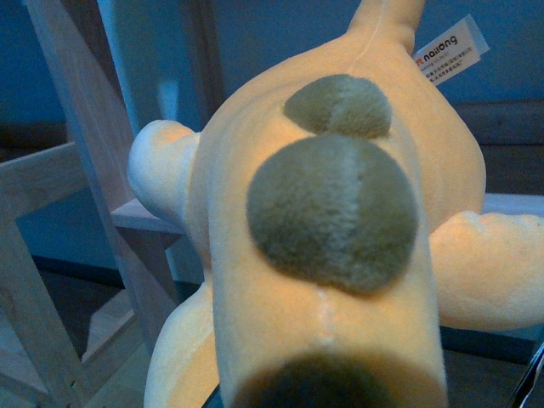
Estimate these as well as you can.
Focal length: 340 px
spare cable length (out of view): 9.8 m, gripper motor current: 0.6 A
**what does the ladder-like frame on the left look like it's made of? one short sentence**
It looks like it's made of wood.

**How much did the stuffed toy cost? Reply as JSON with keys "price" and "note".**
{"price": null, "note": "can't tell the price from the photo"}

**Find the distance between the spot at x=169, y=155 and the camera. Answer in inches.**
5.5 inches

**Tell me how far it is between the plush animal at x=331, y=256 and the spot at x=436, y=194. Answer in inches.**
2.9 inches

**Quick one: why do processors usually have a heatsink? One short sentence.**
It draws heat away from the chip so it doesn't overheat.

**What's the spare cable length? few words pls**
9.8 m

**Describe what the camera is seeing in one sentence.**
A close-up of a yellow-orange plush toy with dark greenish-brown fuzzy patches and a white tag, with a wooden frame and a blue background behind it.

